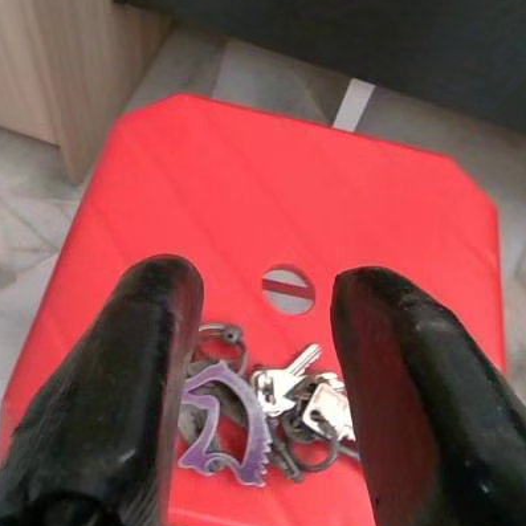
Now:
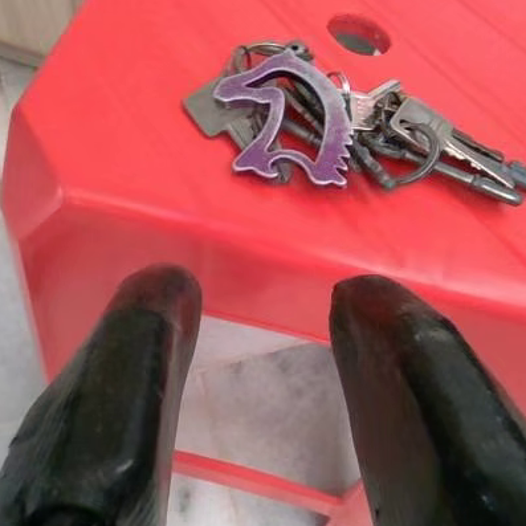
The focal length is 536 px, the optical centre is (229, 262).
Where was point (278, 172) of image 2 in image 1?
[213, 471]
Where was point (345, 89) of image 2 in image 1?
[268, 378]
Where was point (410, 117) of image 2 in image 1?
[319, 408]
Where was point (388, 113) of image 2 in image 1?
[303, 402]
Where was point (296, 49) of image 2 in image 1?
[230, 349]
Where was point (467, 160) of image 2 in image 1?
hidden
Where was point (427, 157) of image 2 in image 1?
[331, 443]
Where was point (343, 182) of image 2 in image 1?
[262, 483]
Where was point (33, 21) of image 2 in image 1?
[8, 106]
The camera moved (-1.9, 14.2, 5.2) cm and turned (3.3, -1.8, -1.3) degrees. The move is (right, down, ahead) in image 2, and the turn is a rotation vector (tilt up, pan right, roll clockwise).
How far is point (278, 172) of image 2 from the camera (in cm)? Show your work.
Same point in image 1: (213, 471)
Lens distortion: small
Without the rotation = (213, 471) rotated by (-3.3, 1.8, 1.3) degrees = (224, 507)
Shift in y = 507 - 172 = 335 px
Pixels from centre = 507 - 262 = 245 px
Depth = (focal length × move down - pixels from centre × move ahead) / shift = (536 × 14.2 - 245 × 5.2) / 335 = (7611.2 - 1274) / 335 = 6337.2 / 335 = 18.9 cm
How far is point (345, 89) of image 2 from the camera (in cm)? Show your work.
Same point in image 1: (268, 378)
Lens distortion: small
Without the rotation = (268, 378) rotated by (-3.3, 1.8, 1.3) degrees = (283, 412)
Shift in y = 412 - 89 = 323 px
Pixels from centre = 412 - 262 = 150 px
Depth = (focal length × move down - pixels from centre × move ahead) / shift = (536 × 14.2 - 150 × 5.2) / 323 = (7611.2 - 780) / 323 = 6831.2 / 323 = 21.1 cm
